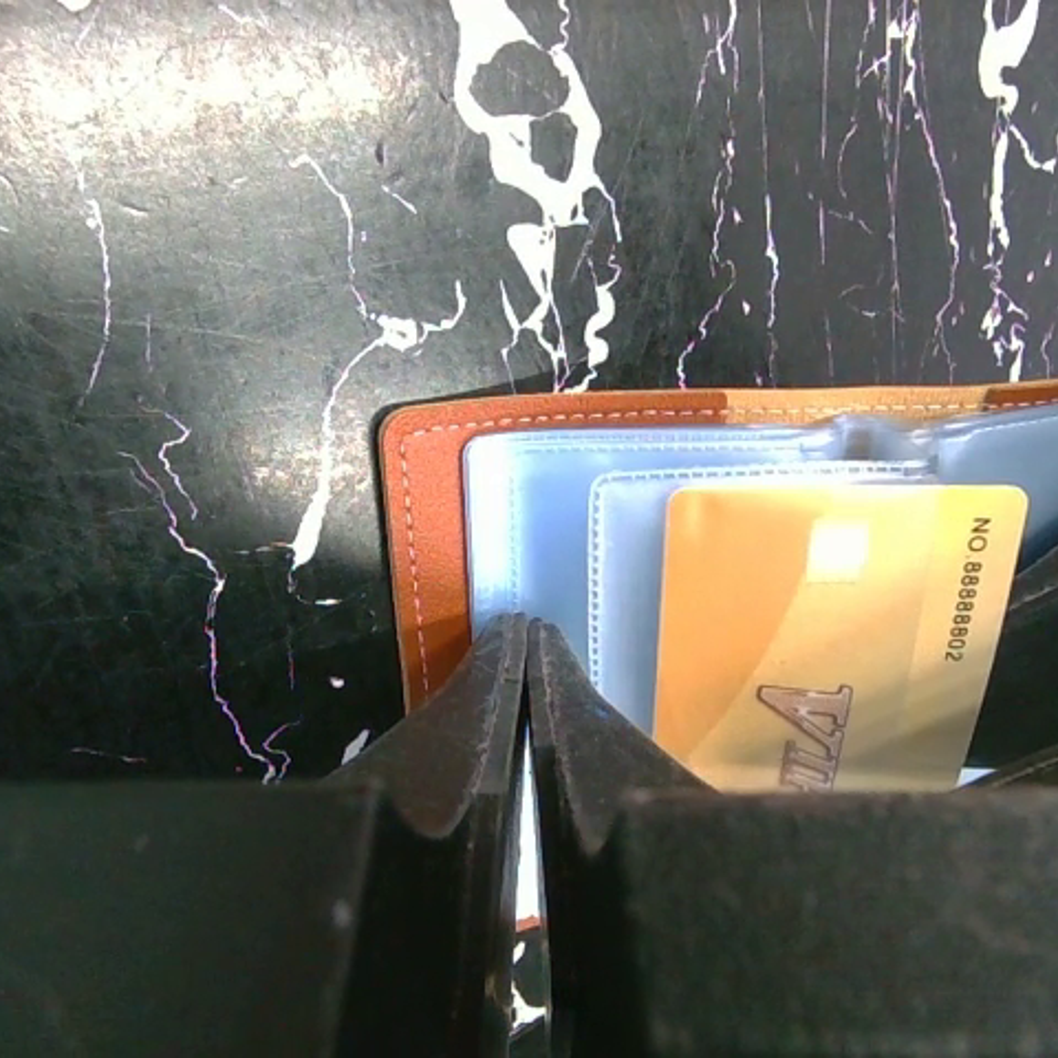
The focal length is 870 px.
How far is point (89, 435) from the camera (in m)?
0.11
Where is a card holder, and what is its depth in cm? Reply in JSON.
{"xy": [627, 497], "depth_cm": 14.2}
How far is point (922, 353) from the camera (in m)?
0.20
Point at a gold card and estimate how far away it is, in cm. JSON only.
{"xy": [832, 616], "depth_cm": 13.9}
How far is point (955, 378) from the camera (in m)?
0.21
